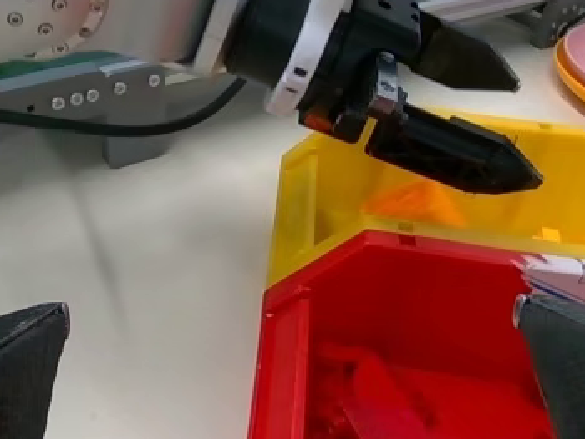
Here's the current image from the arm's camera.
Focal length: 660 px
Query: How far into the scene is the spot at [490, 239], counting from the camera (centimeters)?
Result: about 29.4 centimeters
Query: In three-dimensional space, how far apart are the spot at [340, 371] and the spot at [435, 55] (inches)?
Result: about 5.8 inches
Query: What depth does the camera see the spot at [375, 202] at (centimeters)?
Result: about 41.1 centimeters
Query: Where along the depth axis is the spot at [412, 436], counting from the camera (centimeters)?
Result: about 27.6 centimeters
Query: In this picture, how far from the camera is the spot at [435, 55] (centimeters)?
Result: about 30.4 centimeters
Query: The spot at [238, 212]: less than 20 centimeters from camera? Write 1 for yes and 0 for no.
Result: 0
